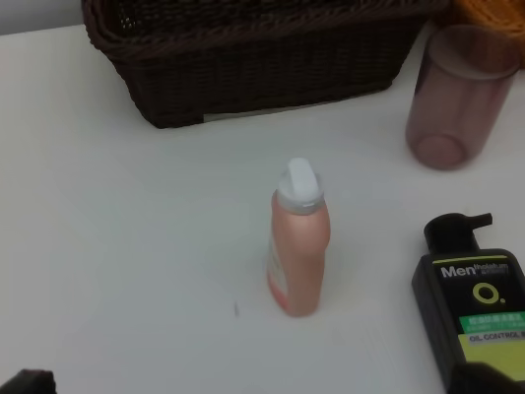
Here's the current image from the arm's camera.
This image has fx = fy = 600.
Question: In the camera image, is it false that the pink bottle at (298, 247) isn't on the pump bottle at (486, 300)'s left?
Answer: yes

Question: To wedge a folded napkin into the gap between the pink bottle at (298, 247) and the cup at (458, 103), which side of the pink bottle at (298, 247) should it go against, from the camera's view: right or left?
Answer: right

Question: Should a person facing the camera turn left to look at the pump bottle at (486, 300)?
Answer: yes

